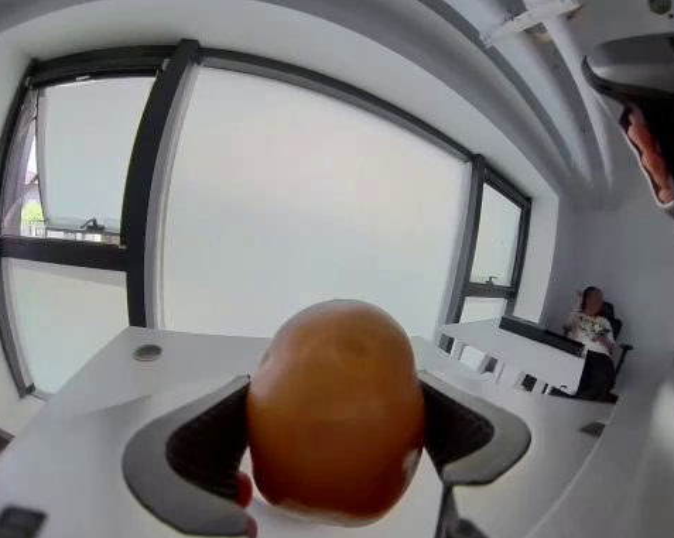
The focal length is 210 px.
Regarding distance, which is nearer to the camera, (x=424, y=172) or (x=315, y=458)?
(x=315, y=458)

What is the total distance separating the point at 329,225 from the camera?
0.93 metres

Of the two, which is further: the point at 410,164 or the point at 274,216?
the point at 410,164

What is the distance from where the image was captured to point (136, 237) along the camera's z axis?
55.5 cm

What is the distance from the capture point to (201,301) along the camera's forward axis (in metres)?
0.76

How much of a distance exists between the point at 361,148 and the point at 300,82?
15.71 inches

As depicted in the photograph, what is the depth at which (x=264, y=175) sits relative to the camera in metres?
0.78

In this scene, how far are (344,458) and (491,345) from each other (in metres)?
0.95

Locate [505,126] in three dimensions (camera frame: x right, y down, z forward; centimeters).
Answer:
(88.9, -75.7, 83.8)

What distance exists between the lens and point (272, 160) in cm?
78.2

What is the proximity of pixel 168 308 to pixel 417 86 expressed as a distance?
1363 mm

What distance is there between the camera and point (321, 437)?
6.4cm

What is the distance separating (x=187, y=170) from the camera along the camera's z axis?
660 mm

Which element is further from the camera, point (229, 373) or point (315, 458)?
point (229, 373)

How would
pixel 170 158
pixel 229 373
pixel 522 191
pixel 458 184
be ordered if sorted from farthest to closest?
1. pixel 522 191
2. pixel 458 184
3. pixel 170 158
4. pixel 229 373

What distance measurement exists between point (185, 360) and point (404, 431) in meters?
0.47

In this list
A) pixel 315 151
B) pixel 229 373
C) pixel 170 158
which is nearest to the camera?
pixel 229 373

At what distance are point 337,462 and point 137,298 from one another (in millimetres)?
872

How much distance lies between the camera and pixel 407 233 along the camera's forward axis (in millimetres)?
1112

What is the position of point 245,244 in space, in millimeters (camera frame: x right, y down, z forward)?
(-362, -96, 800)

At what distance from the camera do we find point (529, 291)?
4.946 feet

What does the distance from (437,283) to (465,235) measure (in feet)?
1.18

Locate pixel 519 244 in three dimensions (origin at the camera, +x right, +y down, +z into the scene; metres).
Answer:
(1.634, -0.221, 1.581)
